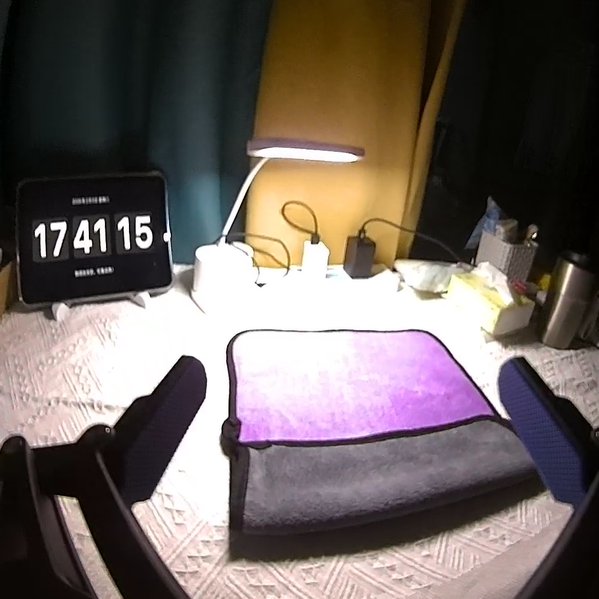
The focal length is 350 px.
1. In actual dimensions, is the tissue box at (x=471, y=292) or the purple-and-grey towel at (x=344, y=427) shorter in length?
The tissue box
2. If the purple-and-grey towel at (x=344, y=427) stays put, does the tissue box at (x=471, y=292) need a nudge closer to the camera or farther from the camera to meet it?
Closer
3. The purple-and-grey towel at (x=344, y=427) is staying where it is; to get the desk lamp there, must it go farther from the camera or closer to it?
Closer
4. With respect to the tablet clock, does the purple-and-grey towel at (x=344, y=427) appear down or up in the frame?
Down
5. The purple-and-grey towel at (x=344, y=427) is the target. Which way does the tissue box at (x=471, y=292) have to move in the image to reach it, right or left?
Left
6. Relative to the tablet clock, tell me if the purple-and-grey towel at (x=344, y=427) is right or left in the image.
Right
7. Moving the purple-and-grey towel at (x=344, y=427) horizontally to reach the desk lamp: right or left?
Left
